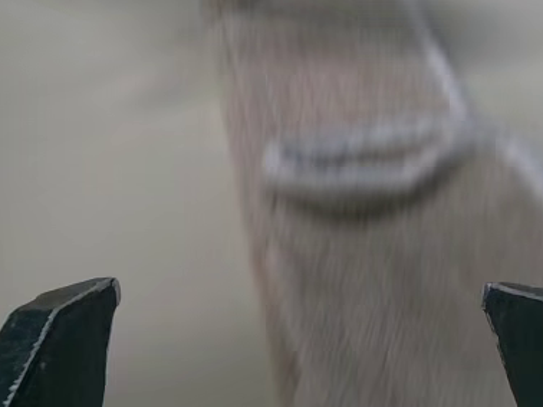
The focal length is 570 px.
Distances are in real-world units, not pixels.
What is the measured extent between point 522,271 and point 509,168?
4.8cm

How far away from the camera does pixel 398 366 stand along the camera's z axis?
193 millimetres

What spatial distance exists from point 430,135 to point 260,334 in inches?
4.58

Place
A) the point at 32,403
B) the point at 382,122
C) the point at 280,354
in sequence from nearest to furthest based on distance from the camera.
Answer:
the point at 32,403 < the point at 280,354 < the point at 382,122

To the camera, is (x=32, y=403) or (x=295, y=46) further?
(x=295, y=46)

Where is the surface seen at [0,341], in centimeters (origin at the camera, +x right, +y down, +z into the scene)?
(-3.3, 1.7, 6.8)

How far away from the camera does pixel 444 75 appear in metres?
0.268

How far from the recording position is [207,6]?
27.1 cm

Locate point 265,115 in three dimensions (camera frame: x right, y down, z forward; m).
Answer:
(-0.003, -0.037, 0.244)

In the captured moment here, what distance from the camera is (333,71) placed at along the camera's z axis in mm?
261

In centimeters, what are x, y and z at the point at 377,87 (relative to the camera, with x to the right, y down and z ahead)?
(4.7, -5.2, 25.9)

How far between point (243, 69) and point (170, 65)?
0.032m

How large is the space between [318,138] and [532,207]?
0.092 metres

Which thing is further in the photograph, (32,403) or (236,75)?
(236,75)

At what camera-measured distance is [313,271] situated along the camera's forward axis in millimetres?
210

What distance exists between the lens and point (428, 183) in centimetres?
23.5

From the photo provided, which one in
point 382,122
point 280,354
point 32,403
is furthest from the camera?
point 382,122

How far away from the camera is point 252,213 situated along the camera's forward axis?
221mm

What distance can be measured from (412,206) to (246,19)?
118 mm

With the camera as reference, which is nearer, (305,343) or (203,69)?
(305,343)

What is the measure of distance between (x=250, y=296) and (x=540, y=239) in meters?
0.118

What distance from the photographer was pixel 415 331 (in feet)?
0.659

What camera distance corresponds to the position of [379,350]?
196mm
